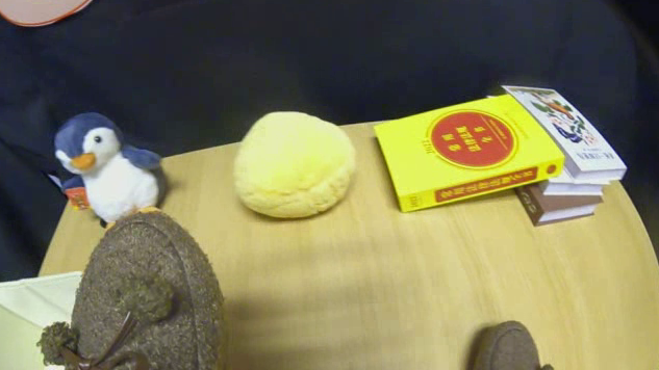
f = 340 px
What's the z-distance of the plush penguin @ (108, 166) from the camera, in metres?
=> 0.429 m.
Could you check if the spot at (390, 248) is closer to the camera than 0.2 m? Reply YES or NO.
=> NO.
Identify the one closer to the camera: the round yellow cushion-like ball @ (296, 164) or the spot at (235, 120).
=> The round yellow cushion-like ball @ (296, 164).
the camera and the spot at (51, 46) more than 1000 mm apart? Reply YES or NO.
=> NO.
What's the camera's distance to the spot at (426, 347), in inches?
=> 13.4 in.
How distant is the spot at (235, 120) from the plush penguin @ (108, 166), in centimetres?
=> 33.4 cm.
